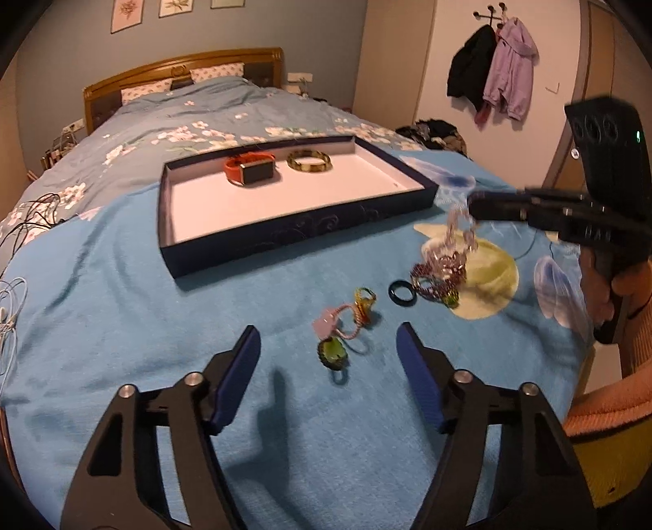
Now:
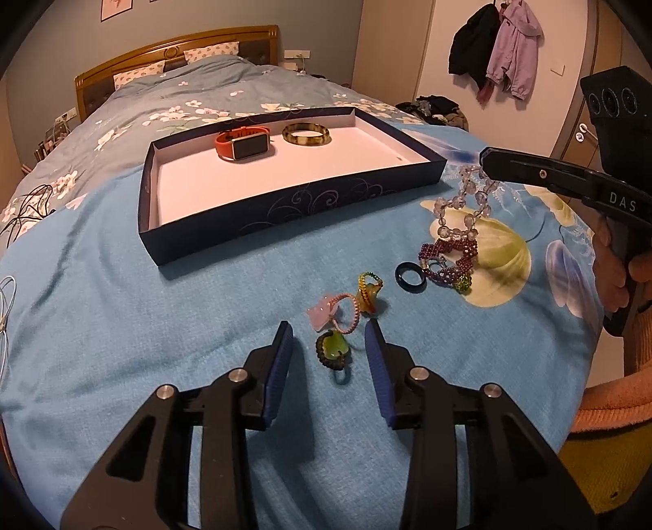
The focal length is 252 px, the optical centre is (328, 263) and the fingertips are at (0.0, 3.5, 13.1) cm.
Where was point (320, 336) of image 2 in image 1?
[321, 342]
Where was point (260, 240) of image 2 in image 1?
[267, 258]
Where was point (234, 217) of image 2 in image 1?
[244, 238]
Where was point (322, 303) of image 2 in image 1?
[325, 314]
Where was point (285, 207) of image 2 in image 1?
[290, 230]
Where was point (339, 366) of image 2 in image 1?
[338, 367]
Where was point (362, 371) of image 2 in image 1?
[357, 372]
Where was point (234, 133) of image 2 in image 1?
[242, 159]
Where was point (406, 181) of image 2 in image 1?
[401, 206]
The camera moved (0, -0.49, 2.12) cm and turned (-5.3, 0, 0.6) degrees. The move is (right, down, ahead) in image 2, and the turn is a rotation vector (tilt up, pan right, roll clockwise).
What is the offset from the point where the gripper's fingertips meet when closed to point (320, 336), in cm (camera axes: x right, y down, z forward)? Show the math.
In image 1: (321, 342)
Lens distortion: small
Without the rotation = (321, 342) rotated by (5.3, 0, -0.6) degrees = (322, 317)
Shift in y = 317 − 336 = -19 px
Pixels from centre = 317 − 263 = 54 px
Depth = (focal length × move down − pixels from centre × move ahead) ÷ shift = (252 × (-0.49) − 54 × 2.12) ÷ (-19) = (-123.48 − 114.48) ÷ (-19) = -237.96 ÷ (-19) = 12.5 cm
Right of the camera = (x − centre x) × depth ÷ focal length = (320 − 328) × 12.5 ÷ 252 = -0.4 cm
Down from the camera = (y − centre y) × depth ÷ focal length = (336 − 263) × 12.5 ÷ 252 = 3.6 cm
From the fingertips = (right, down, depth) − fingertips = (-0.4, 3.6, 12.5) − (0.0, 3.5, 13.1) = (-0.4, 0.1, -0.6) cm
Would the fingertips close on that exact spot? yes
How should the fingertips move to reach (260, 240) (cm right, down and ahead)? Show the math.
In image 1: (267, 258)
Lens distortion: small
Without the rotation = (267, 258) rotated by (5.3, 0, -0.6) degrees = (266, 235)
Shift in x = 266 − 260 = 6 px, too small to triangulate
Depth ≈ 17.5 cm
Right of the camera ≈ -4.9 cm
Down from the camera ≈ -1.6 cm
From the fingertips = (right, down, depth) − fingertips = (-4.9, -1.6, 17.5) − (0.0, 3.5, 13.1) = (-4.9, -5.1, 4.4) cm
Would the fingertips close on that exact spot? no
